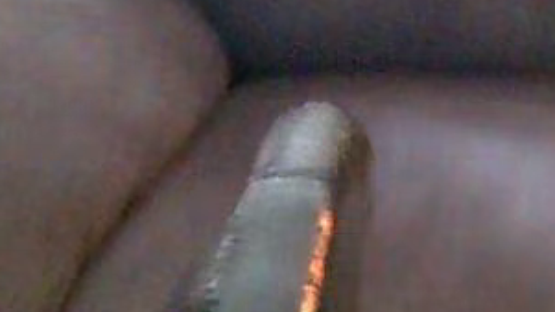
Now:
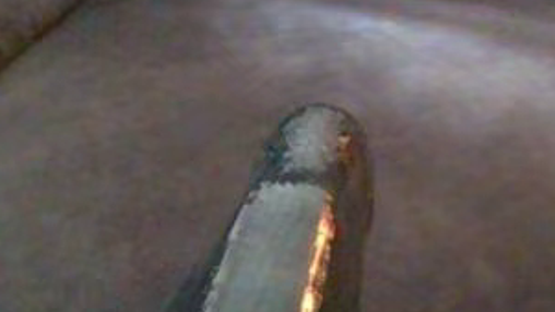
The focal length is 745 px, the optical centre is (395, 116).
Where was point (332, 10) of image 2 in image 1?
[440, 124]
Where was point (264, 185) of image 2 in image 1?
on the gripper
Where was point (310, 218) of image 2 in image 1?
on the gripper
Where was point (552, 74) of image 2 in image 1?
out of view
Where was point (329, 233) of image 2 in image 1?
on the gripper
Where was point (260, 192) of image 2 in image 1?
on the gripper
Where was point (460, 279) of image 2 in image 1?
out of view
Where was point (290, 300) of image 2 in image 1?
on the gripper
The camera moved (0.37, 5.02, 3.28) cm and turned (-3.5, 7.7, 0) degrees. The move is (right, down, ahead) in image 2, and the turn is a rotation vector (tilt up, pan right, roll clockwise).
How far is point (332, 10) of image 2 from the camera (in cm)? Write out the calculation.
In image 1: (440, 124)
Lens distortion: small
With the camera's turn undone = (440, 124) rotated by (3.5, -7.7, 0) degrees = (340, 78)
Disparity in y = 78 - 10 = 68 px
Pixels from centre = 78 - 116 = -38 px
Depth = (focal length * move down - pixels from centre * move ahead) / disparity = (745 * 5.02 - (-38) * 3.28) / 68 = (3739.9 - (-124.64)) / 68 = 3864.54 / 68 = 56.8 cm
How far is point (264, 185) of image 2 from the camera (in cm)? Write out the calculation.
In image 1: it moves with the camera, so can't triangulate
Depth ≈ 7.3 cm
